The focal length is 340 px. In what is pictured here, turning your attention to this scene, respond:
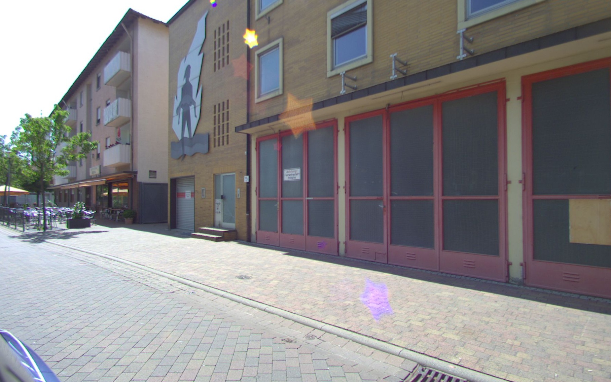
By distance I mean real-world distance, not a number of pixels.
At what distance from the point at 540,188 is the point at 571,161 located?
22.2 inches

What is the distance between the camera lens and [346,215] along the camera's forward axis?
834 cm

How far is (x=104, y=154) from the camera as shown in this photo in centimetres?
2553

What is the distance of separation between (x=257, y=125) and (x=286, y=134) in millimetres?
907

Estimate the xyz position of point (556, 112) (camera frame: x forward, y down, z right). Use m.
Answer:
(5.41, -1.19, 3.95)

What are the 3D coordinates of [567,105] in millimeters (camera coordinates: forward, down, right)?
(5309, -1278, 4041)

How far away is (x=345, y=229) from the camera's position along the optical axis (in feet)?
27.6

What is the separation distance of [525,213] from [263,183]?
24.1 ft

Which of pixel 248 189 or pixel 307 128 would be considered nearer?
pixel 307 128

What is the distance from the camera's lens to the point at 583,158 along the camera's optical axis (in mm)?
5202

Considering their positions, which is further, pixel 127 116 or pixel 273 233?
pixel 127 116

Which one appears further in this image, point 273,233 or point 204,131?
point 204,131

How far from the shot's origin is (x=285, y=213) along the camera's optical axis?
10038 millimetres

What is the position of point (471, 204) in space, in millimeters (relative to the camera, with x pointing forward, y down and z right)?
(6296, 250, 3071)

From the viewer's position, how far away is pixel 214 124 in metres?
13.3

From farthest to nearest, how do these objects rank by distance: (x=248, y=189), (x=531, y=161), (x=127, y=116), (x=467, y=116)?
1. (x=127, y=116)
2. (x=248, y=189)
3. (x=467, y=116)
4. (x=531, y=161)

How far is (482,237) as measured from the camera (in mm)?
6170

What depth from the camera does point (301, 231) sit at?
9522mm

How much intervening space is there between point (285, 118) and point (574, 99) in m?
6.22

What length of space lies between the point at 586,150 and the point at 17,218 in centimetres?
2244

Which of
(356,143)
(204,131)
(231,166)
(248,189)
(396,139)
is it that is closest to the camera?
(396,139)

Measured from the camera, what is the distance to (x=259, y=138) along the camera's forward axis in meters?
11.0

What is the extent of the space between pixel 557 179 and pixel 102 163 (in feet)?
93.9
